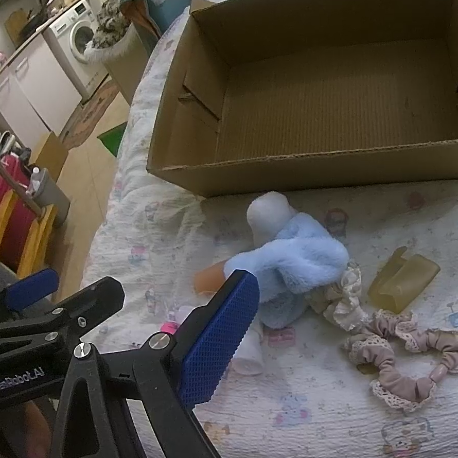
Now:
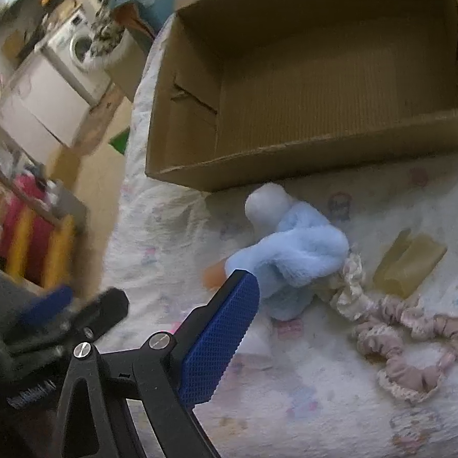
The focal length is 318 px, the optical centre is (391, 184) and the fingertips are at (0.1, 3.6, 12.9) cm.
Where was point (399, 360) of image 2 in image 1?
[392, 371]
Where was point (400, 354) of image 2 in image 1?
[393, 365]
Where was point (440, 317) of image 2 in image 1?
[432, 331]
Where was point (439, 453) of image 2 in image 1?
out of view
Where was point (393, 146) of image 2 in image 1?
[392, 169]
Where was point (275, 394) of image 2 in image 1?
[263, 400]
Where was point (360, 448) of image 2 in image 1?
[351, 457]
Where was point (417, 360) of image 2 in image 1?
[409, 371]
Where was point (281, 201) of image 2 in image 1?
[283, 210]
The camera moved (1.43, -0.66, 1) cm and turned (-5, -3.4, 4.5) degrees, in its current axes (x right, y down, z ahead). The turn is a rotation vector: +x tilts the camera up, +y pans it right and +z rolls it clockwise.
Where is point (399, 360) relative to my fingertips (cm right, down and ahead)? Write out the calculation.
Same point in image 1: (392, 371)
Lens distortion: too large to triangulate
Estimated depth ~ 16.0 cm
Right of the camera ~ 0.4 cm
Down from the camera ~ 10.0 cm
Offset = (right, down, depth) - fingertips = (0.4, 10.0, 16.0) - (0.1, 3.6, 12.9) = (0.3, 6.4, 3.1) cm
Between the fingers? no
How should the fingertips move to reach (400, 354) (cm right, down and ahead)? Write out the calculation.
Same point in image 1: (393, 365)
Lens distortion: too large to triangulate
Estimated depth ~ 16.7 cm
Right of the camera ~ 0.5 cm
Down from the camera ~ 10.0 cm
Offset = (right, down, depth) - fingertips = (0.5, 10.0, 16.7) - (0.1, 3.6, 12.9) = (0.4, 6.4, 3.8) cm
Between the fingers? no
